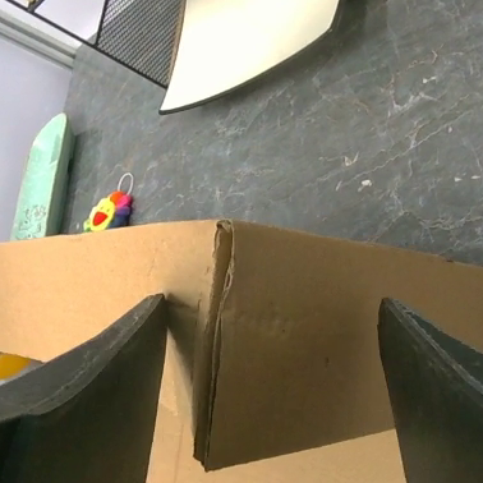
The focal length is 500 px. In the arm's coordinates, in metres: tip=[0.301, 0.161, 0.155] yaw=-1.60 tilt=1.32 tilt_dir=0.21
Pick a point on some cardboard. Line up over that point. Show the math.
Cardboard: at (274, 372)
Going straight down, the gripper lands at: (277, 308)
Offset right in the picture ~ 0.004 m
Offset up in the picture ~ -0.019 m
Picture right, in the arm's axes = (cos(yaw), sin(yaw)) = (cos(-1.60), sin(-1.60)) = (-0.029, -1.000)
Picture up, in the arm's axes = (-sin(yaw), cos(yaw)) = (1.000, -0.029)
Move = offset right * picture right + offset up * picture up = 0.004 * (-0.029, -1.000) + (-0.019) * (1.000, -0.029) = (-0.019, -0.003) m
Target = tip + move = (0.301, 0.161) + (-0.019, -0.003) = (0.282, 0.158) m
Distance to move = sqrt((-0.019)**2 + (-0.003)**2) = 0.019 m
Lined up already (within 0.02 m)? 0.019 < 0.02, so yes
